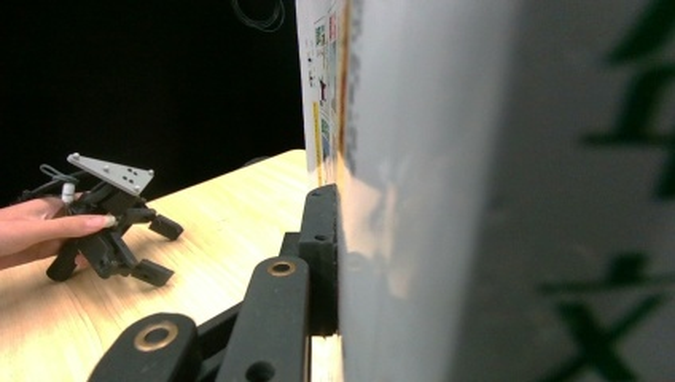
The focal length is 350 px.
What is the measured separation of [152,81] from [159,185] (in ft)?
1.465

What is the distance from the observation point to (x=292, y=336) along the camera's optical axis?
0.064 m

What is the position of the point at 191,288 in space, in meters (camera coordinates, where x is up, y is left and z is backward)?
(-0.113, 0.168, -0.402)

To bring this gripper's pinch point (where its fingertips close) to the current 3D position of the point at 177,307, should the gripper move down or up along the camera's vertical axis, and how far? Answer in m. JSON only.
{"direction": "down", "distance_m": 0.119}

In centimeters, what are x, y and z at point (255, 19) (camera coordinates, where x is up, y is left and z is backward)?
(76.6, 35.6, -153.2)

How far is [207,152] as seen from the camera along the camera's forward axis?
1.631 metres

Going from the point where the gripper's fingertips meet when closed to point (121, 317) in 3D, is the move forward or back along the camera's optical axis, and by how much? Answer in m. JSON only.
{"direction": "forward", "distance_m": 0.254}

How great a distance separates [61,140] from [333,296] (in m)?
1.461

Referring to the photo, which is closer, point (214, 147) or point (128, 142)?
point (128, 142)

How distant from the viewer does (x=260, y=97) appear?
5.562 ft

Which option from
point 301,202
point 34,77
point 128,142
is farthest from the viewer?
point 128,142

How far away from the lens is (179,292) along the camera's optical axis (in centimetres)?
39.7

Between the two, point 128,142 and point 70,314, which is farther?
point 128,142

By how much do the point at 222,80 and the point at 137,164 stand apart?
0.509 meters

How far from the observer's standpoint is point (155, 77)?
1.335 metres

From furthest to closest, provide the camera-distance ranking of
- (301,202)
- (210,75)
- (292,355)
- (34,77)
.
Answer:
(210,75)
(34,77)
(301,202)
(292,355)

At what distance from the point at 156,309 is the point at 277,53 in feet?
4.933

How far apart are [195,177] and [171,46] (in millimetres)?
587

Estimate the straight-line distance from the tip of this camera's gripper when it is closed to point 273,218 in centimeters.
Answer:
43.1

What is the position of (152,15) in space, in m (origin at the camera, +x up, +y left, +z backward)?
(0.644, 0.668, -1.249)

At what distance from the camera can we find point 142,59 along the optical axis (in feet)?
4.199

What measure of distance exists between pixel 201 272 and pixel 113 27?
3.827 feet

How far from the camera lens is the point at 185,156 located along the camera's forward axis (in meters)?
1.562

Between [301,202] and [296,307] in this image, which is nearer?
[296,307]

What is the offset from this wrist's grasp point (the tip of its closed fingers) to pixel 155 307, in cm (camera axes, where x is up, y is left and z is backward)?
(-12.0, 20.7, -26.5)

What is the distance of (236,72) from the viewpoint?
1.570m

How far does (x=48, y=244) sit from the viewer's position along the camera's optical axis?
392 millimetres
